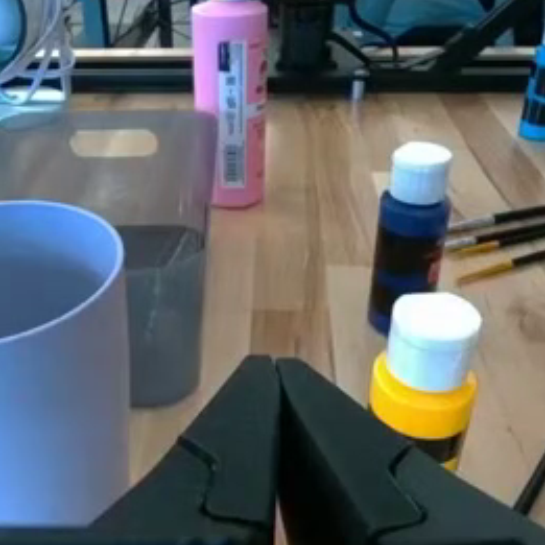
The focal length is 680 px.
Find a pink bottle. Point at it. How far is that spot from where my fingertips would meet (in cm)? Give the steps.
Where the fingertips would meet: pixel (277, 401), depth: about 11.0 cm
Pink bottle: pixel (232, 15), depth: about 42.9 cm
Ahead = object depth - fingertip depth = 42.9 - 11.0 = 31.9 cm
Right of the fingertips: about 0.1 cm
Down from the fingertips: about -18.9 cm
Total distance = sqrt(ahead^2 + right^2 + down^2) = sqrt(31.9^2 + 0.1^2 + (-18.9)^2) = 37.1 cm
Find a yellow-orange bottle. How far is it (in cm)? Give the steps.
Location: (422, 391)
Edge pixels: (374, 364), (478, 388)
Span in the image = sqrt((478 - 374)^2 + (388 - 364)^2) = 107 px
Physical span: about 3.3 cm
Distance = focal length * physical span / span in the image = 680 * 3.3 / 107 = 21.0 cm
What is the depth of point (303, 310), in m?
0.387
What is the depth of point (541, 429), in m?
0.302
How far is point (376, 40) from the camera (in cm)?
85.7
